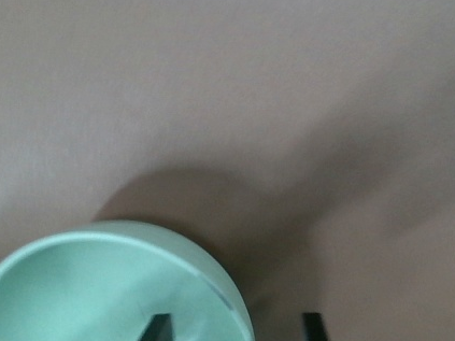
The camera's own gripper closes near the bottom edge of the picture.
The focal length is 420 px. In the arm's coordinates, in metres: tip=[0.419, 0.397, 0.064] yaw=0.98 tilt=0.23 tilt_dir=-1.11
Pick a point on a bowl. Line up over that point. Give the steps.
Bowl: pixel (112, 312)
Going straight down, the gripper lands at: (238, 326)
Error right in the image ≈ -0.076 m
Error up in the image ≈ -0.028 m (measured parallel to the ground, though from here the point appears above the landing spot)
Image right, in the arm's axes = (cos(yaw), sin(yaw)) = (cos(0.98), sin(0.98)) = (0.557, 0.830)
Image up, in the arm's axes = (-sin(yaw), cos(yaw)) = (-0.830, 0.557)
Move = error right × image right + error up × image up = -0.076 × (0.557, 0.830) + (-0.028) × (-0.830, 0.557) = (-0.019, -0.079) m
Goal = tip + move = (0.419, 0.397) + (-0.019, -0.079) = (0.400, 0.318) m
Distance to move = √((-0.019)² + (-0.079)²) = 0.081 m
Lined up to begin with (within 0.02 m)? 0.081 ≥ 0.02, so no
